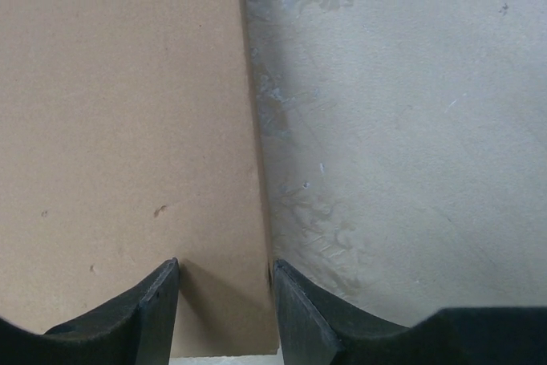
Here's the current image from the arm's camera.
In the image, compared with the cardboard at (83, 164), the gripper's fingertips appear lower.
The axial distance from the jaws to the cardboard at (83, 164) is 3.7 centimetres.
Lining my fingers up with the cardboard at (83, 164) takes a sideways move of 6.5 centimetres left.
